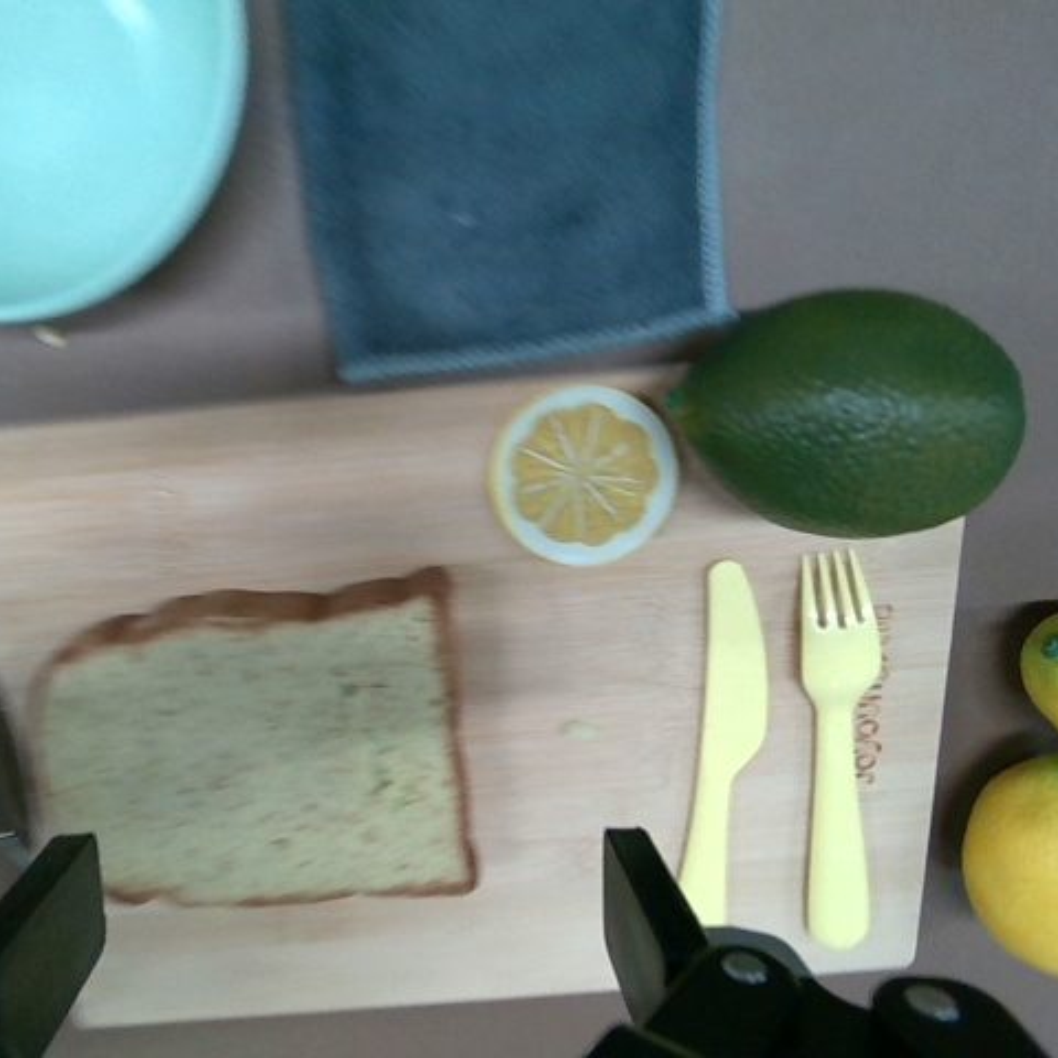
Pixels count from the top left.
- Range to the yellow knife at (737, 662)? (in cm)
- 28.9 centimetres
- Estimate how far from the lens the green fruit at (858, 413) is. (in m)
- 0.206 metres
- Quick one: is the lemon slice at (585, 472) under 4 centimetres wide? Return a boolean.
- false
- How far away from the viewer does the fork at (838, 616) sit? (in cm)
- 28.0 centimetres
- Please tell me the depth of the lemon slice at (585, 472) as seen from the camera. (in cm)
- 26.8 centimetres
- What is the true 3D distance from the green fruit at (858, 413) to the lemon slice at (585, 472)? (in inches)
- 3.3 inches
